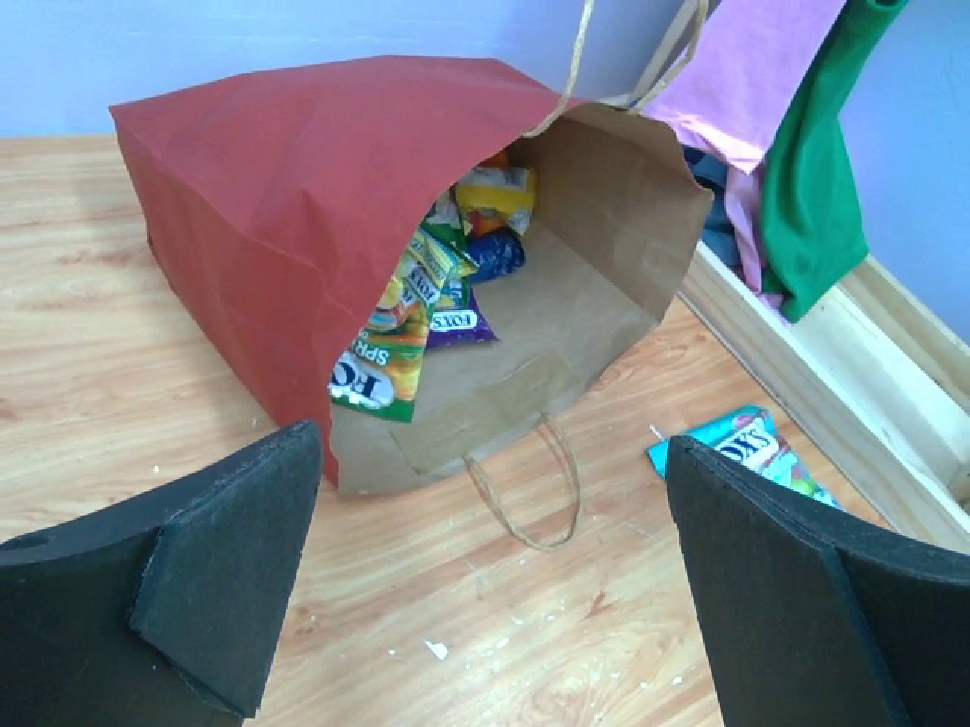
Prompt: Which side of centre, left or right, is the only one the part of the paper bag at x=288, y=182 is absent from?
[A] left
[B] right
Response: B

Prompt: In an image editor, if I drag the gripper horizontally until it overlaps the teal packet at x=746, y=435, which direction, left or right, do I drag?
[A] left
[B] right
Response: B

